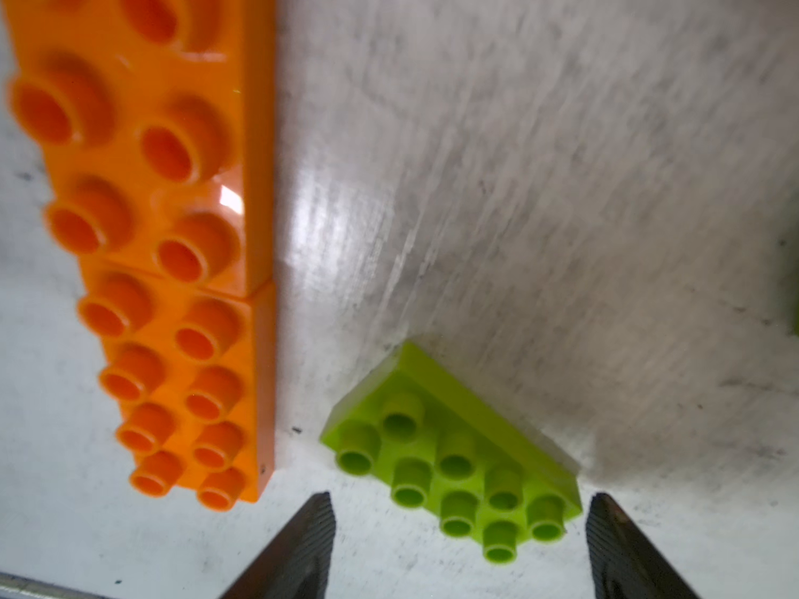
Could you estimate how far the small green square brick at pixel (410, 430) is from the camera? roughly 8.1 centimetres
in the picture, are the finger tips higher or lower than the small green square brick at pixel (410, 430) lower
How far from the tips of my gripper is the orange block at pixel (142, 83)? roughly 10.3 centimetres
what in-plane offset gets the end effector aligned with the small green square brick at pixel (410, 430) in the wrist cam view 1.0 centimetres left, then 3.0 centimetres up
